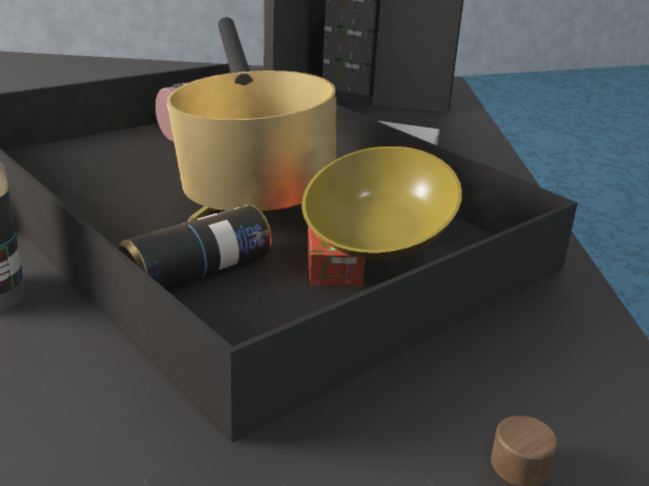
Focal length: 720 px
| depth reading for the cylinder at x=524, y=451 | 46cm |
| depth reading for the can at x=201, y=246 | 64cm |
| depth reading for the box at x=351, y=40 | 118cm |
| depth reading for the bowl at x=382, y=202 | 70cm |
